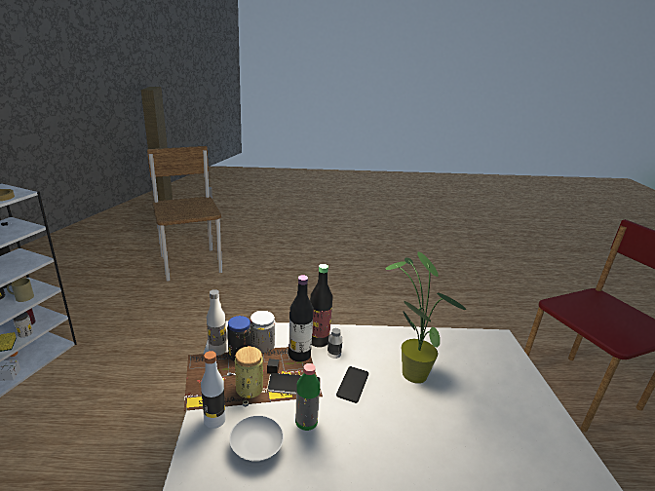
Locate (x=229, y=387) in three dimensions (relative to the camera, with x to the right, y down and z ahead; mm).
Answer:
(-301, 436, 1299)

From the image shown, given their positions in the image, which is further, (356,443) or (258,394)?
(258,394)

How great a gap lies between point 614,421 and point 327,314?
1.656 metres

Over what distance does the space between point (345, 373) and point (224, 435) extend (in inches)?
16.75

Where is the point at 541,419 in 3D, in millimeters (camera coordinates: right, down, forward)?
(611, 502, 1295)

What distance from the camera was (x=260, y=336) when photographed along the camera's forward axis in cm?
141.2

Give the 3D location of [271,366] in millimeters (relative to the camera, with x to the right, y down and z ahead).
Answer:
(-179, 385, 1352)

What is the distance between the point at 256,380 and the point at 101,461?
100.6 cm

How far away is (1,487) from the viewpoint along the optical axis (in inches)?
62.09

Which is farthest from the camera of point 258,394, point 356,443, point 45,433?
point 45,433

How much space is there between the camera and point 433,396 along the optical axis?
4.399ft

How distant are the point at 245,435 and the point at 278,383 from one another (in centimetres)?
21.0

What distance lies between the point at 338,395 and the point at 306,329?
21.9cm

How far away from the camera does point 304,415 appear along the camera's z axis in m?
1.158

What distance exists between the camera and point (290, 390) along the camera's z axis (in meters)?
1.299

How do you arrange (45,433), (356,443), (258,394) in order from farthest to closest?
(45,433)
(258,394)
(356,443)

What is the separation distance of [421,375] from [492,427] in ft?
0.757

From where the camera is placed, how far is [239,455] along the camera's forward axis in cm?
105.6

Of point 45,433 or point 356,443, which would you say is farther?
point 45,433

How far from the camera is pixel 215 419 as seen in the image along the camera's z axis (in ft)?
3.764

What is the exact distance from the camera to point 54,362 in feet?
7.187

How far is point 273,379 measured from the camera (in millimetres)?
1333
